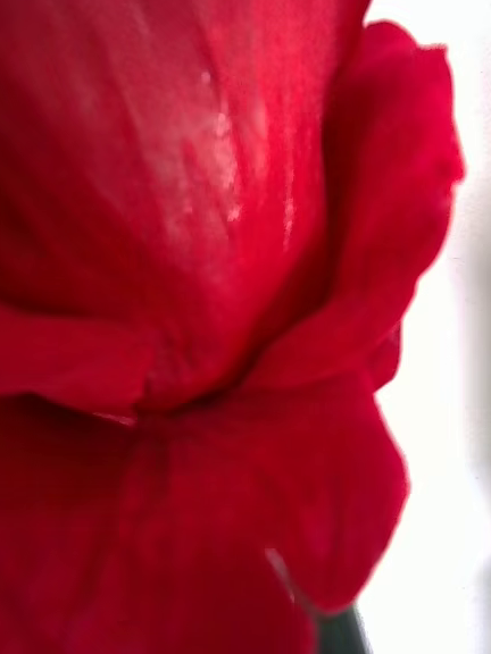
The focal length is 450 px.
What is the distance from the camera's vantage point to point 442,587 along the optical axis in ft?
0.33

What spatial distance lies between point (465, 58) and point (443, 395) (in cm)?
6.1

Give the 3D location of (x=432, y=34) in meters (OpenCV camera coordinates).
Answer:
(0.031, -0.049, 0.075)

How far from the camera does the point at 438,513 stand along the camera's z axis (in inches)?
3.78

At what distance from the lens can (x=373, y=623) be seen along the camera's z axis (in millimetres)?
103

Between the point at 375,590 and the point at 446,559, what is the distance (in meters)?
0.02

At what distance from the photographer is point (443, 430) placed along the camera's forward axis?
0.300 feet

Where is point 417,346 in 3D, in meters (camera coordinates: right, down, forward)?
(0.034, 0.004, 0.088)

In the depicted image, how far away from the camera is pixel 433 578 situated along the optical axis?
10.0 cm

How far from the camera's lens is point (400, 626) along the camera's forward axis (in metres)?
0.10

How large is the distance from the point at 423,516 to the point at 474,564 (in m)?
0.02

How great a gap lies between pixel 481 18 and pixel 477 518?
3.78 inches

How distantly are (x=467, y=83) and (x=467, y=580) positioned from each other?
0.10 metres

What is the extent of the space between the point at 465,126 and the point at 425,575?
94 mm

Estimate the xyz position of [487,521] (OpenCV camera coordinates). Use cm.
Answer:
(5.2, 4.2, 9.6)

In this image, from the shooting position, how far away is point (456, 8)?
0.07m

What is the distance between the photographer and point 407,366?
89 millimetres

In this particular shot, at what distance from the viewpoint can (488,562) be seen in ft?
0.32
